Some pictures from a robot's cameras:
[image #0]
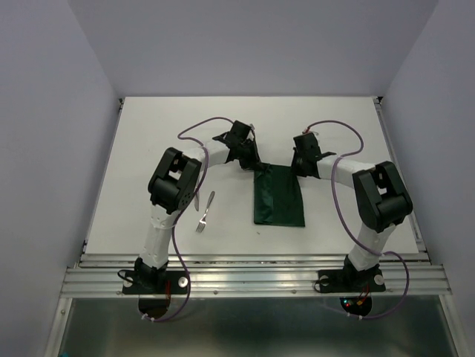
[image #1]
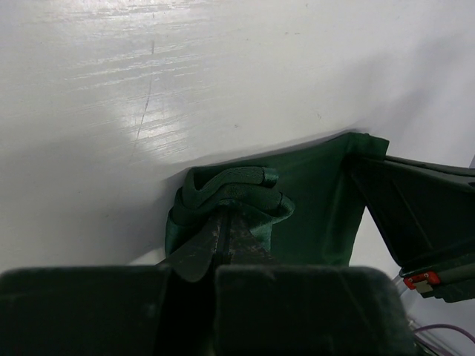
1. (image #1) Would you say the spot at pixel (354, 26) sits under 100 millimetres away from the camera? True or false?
false
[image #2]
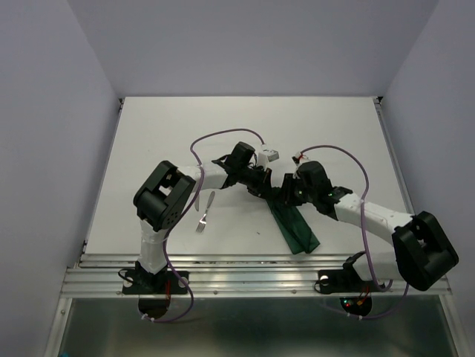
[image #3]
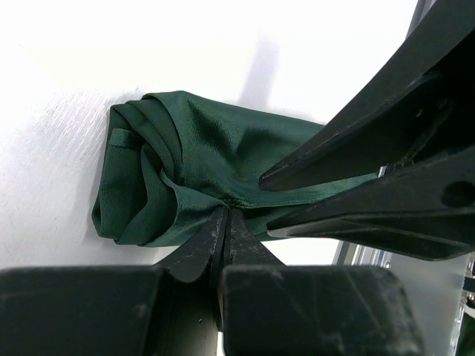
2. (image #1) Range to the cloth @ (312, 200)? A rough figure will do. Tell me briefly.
I'd estimate 201 millimetres.
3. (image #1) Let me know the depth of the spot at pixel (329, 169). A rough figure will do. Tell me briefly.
The camera is 200 millimetres from the spot at pixel (329, 169).
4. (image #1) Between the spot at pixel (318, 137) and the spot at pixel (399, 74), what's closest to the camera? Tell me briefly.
Looks like the spot at pixel (318, 137).
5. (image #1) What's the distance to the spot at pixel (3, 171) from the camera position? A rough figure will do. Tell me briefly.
About 87 millimetres from the camera.
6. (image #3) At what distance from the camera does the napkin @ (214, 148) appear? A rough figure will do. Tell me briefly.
It's 167 millimetres away.
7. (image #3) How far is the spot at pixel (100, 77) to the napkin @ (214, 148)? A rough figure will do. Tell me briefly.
67 millimetres or so.
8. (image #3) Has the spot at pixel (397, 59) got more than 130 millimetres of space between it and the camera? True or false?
false
